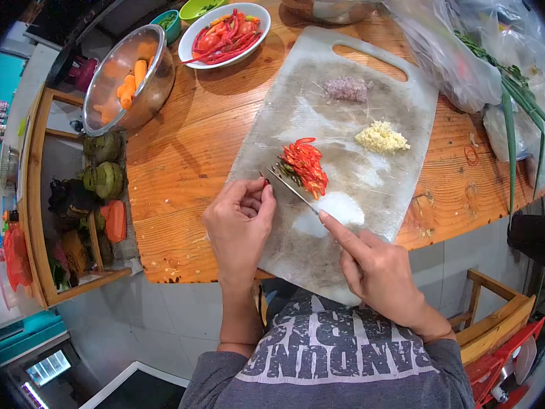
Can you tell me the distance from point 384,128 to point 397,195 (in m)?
0.090

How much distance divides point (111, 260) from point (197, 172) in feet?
4.834

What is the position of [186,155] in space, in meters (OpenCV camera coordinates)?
(-0.136, -0.077, 0.307)

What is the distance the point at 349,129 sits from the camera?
256mm

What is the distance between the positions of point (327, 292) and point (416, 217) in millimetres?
166

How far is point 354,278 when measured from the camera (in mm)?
209

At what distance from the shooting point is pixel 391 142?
23.0 cm

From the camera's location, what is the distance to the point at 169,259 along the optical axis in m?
0.319

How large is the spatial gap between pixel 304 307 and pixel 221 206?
0.248 meters

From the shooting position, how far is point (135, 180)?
0.328 metres

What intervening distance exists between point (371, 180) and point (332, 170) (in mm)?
55

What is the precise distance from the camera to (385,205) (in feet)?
0.820

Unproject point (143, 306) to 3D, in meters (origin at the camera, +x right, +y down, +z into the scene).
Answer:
(-0.928, 0.724, 1.154)

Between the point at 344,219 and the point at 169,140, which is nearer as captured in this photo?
the point at 344,219

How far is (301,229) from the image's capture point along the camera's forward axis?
27.0 cm

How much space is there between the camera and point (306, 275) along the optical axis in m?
0.269

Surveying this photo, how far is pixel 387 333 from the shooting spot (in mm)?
199

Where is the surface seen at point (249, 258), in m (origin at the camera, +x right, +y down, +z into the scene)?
(-0.025, 0.059, 0.222)

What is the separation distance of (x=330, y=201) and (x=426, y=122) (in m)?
0.194
